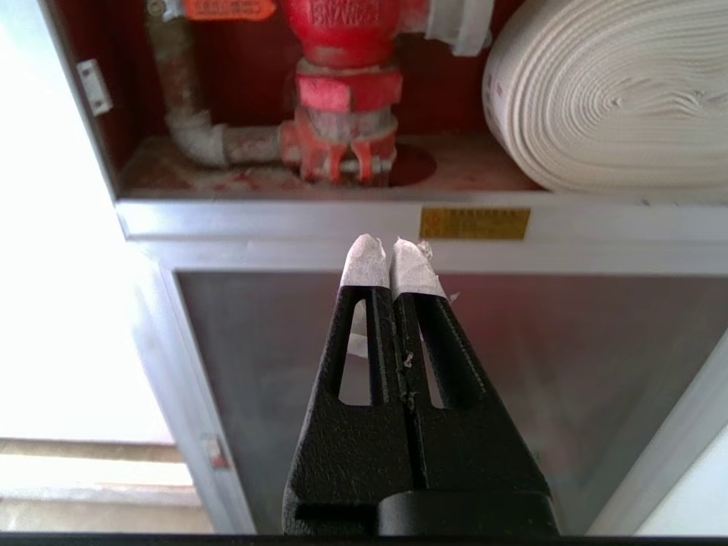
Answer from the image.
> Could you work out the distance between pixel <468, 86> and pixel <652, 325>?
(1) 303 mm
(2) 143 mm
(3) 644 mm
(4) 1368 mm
(1) 303 mm
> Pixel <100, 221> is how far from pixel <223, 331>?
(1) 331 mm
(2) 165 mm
(2) 165 mm
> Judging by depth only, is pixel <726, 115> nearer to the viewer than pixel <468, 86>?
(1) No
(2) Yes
(2) Yes
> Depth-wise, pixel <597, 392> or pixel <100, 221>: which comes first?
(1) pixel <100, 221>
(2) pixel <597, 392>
(1) pixel <100, 221>
